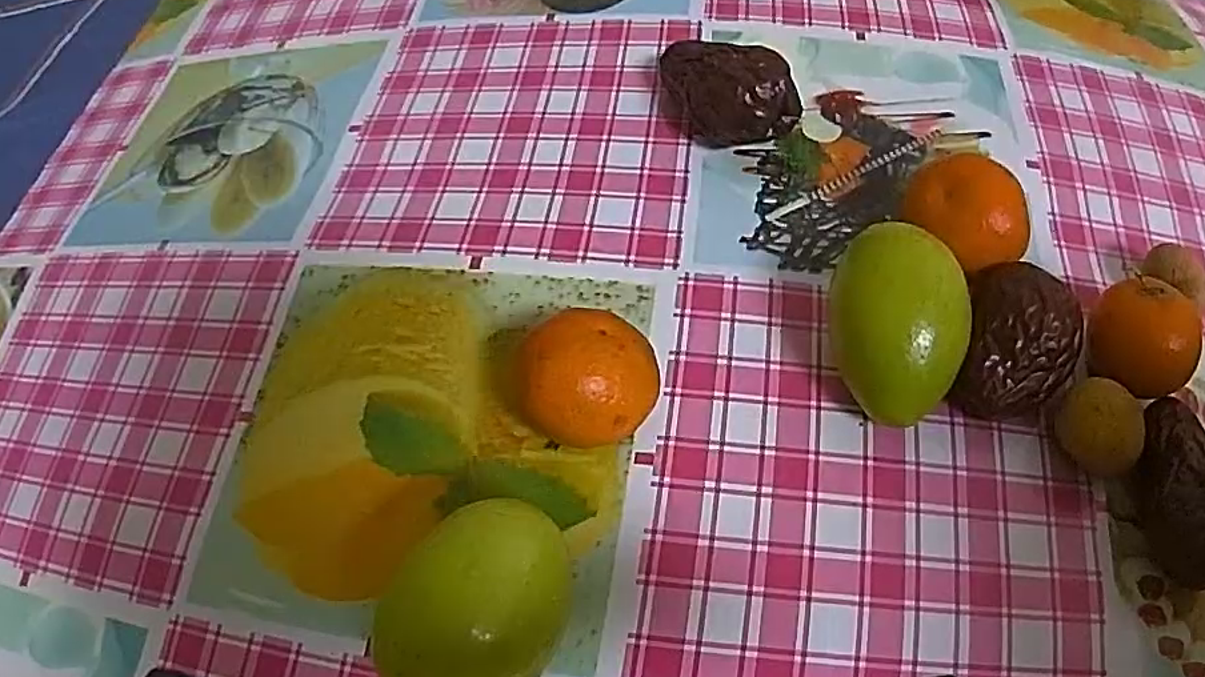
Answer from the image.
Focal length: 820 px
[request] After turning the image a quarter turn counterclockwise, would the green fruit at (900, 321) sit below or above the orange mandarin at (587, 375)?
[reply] Above.
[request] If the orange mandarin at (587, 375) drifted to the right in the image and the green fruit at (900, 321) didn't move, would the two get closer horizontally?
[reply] Yes.
